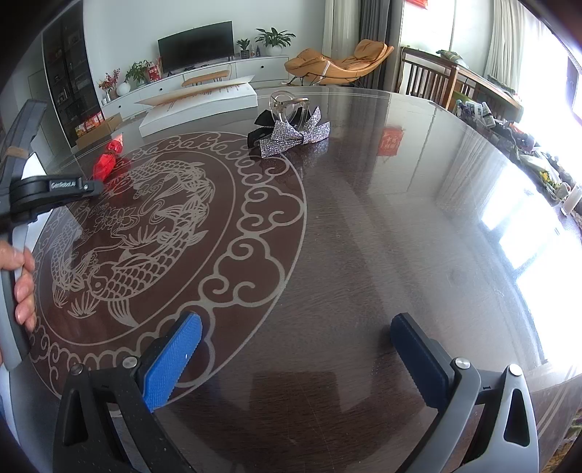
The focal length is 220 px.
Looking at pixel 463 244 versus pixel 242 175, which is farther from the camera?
pixel 242 175

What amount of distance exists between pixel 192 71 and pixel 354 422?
113.41 inches

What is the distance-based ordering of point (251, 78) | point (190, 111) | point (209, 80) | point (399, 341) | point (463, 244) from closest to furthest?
point (399, 341) → point (463, 244) → point (190, 111) → point (251, 78) → point (209, 80)

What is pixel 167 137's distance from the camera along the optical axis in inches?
10.16

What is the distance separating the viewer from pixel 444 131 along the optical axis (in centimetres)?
29.2

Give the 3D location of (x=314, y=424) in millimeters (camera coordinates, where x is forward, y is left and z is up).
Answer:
(82, -9, -83)

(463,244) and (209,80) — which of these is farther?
(209,80)

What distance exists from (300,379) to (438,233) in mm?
145

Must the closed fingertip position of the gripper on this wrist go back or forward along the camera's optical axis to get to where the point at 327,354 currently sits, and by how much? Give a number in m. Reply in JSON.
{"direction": "back", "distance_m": 0.026}

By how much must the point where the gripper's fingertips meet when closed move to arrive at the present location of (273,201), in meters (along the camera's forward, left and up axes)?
(0.038, 0.017, 0.073)

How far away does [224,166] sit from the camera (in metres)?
0.199

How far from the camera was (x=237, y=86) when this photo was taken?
0.332 metres

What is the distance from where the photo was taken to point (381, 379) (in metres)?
0.094

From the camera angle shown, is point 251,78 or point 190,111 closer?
point 190,111

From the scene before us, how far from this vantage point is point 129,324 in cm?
10.7

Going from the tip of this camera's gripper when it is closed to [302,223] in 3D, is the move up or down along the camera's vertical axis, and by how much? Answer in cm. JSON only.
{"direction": "up", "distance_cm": 5.4}

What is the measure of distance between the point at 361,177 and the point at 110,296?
22.7cm

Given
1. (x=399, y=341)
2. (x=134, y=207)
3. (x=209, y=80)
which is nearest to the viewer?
(x=399, y=341)

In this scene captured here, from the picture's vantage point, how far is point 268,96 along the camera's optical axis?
34.8 centimetres

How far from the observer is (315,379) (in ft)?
0.314

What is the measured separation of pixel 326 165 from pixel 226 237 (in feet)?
0.378

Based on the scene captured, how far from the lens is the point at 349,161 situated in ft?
0.670

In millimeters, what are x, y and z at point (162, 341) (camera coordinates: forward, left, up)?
(78, 56, -39)

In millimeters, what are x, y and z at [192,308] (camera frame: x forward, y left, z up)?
(117, 59, -34)

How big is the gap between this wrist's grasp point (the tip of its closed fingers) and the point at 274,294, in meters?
0.018

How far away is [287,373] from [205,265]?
82 millimetres

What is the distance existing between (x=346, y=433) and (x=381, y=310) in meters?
0.070
